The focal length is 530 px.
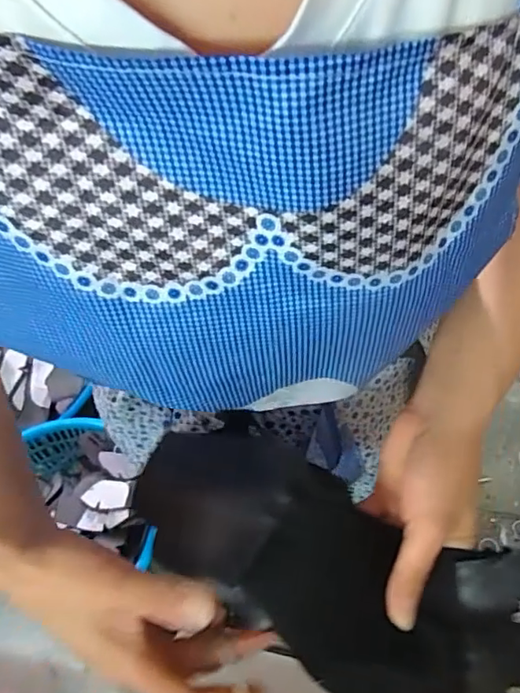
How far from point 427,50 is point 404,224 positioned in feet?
0.201

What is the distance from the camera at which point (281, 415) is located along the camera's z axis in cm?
42.0

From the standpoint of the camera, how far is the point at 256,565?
0.292 meters

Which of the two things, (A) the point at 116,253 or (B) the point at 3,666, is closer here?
(A) the point at 116,253

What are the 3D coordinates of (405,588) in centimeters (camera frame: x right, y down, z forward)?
(8.4, 13.8, 28.6)

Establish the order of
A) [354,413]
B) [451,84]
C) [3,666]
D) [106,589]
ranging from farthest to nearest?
[3,666] > [354,413] > [106,589] > [451,84]

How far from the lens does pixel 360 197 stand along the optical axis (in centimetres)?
20.1

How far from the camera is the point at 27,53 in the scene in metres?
0.184

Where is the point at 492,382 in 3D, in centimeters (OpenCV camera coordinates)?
(14.3, 2.2, 30.7)

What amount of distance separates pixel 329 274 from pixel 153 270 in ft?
0.244

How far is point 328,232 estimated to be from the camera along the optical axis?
0.212 meters

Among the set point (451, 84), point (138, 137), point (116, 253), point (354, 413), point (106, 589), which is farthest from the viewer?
point (354, 413)

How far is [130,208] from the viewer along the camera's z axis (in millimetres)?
219

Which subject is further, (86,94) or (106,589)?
(106,589)

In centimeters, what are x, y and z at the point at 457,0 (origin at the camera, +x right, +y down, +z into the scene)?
(6.7, -11.4, 17.6)

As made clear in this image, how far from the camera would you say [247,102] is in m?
0.193

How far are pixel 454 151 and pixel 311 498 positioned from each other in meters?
0.208

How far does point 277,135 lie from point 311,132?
0.041 ft

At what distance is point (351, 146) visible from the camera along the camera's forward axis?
0.634 ft

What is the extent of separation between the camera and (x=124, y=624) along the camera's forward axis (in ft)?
0.956

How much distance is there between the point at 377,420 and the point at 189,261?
266 millimetres

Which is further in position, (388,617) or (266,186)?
(388,617)

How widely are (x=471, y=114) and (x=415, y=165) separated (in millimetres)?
26
